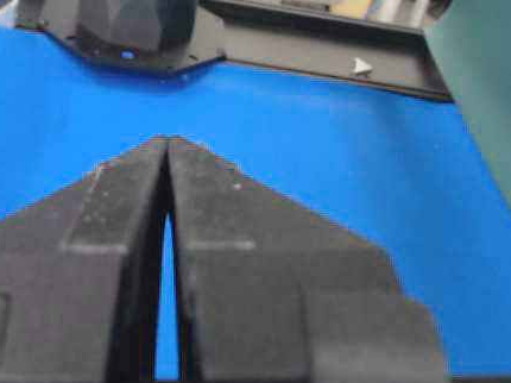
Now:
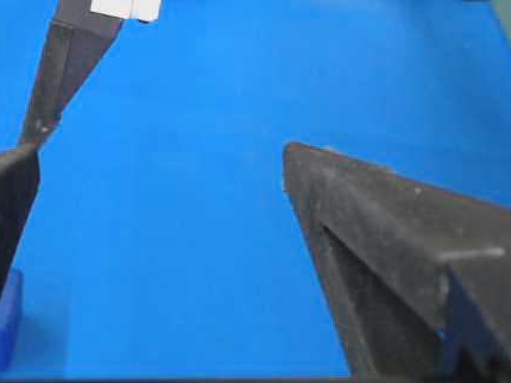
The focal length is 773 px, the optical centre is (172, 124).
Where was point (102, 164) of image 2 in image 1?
hidden
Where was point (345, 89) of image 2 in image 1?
[320, 186]
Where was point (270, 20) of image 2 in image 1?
[249, 119]
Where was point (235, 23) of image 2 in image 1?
[217, 120]
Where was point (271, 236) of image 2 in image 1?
hidden
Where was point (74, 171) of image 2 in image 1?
hidden
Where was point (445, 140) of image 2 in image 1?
[415, 236]
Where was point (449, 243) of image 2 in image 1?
on the gripper
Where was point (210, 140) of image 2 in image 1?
hidden
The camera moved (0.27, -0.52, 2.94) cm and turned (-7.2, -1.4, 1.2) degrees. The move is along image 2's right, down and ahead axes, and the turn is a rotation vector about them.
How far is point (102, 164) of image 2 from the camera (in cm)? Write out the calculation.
In image 1: hidden, so can't triangulate
Depth by eye: about 52.9 cm
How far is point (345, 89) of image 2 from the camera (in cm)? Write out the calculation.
In image 1: (320, 186)
Lens distortion: small
With the camera's turn undone = (320, 186) rotated by (7.2, 1.4, -1.2) degrees = (340, 85)
Disparity in x = 340 - 345 = -5 px, too small to triangulate
Depth by eye: about 63.8 cm
